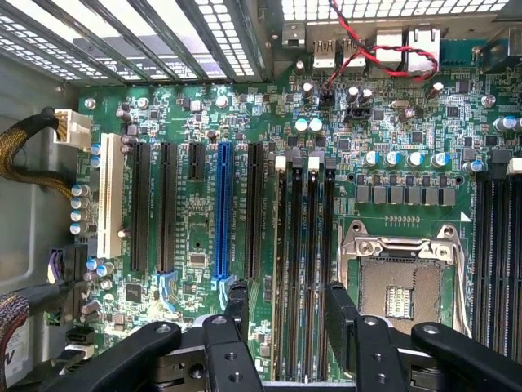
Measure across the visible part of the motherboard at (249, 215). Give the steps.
Physical size ≈ 28.9 cm
Opposite edges: (75, 222), (509, 207)
Size in pixels = sqrt((509 - 75)^2 + (222 - 207)^2) = 434 px
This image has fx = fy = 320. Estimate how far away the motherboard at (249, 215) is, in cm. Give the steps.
Distance from the camera = focal length * physical size / size in pixels = 320 * 28.9 / 434 = 21.3 cm
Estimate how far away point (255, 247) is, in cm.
21.1
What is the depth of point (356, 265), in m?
0.208
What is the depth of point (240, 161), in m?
0.221
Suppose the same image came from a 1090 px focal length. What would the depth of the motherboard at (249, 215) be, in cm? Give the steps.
Distance from the camera = focal length * physical size / size in pixels = 1090 * 28.9 / 434 = 72.6 cm
